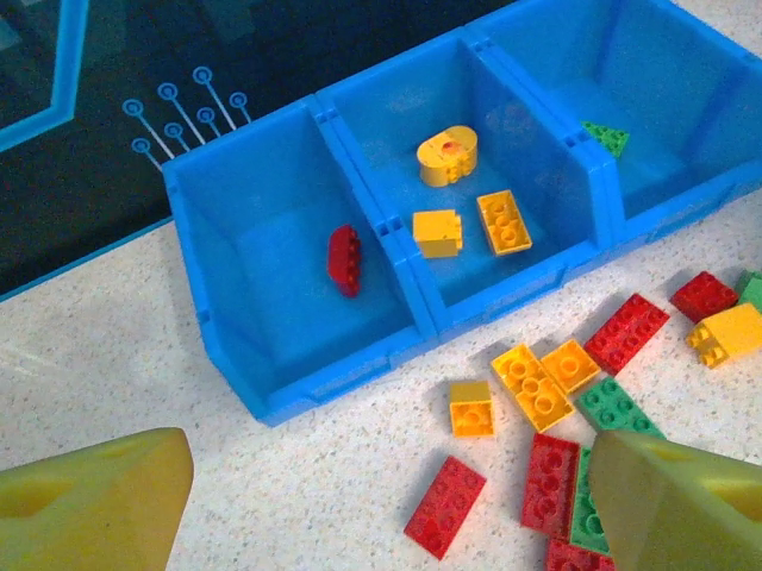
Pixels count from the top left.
Roughly how long would you say the red lego seen at (441,514) is? Round it. Tell me briefly. Best guess, 6 cm.
If you measured straight from the yellow lego seen at (445,155) to the red lego seen at (441,514) with a ruler, what would you get? Round it. Tell me briefly. Just about 32 cm.
How much is the width of the red lego seen at (441,514)? Round it. Tell me briefly. 3 cm wide.
Please tell me the depth of the red lego seen at (441,514) as seen from the camera. Round it. Tell me briefly. Somewhere near 33 cm.
Let me know the depth of the yellow brick seen at (472,415). Round it. Tell me briefly. I'd estimate 36 cm.
Tell me the width of the yellow lego seen at (445,155) in the real world. Round it. Tell me briefly. Around 6 cm across.
Do you know how wide the yellow brick seen at (472,415) is? Round it. Tell me briefly. Roughly 3 cm.
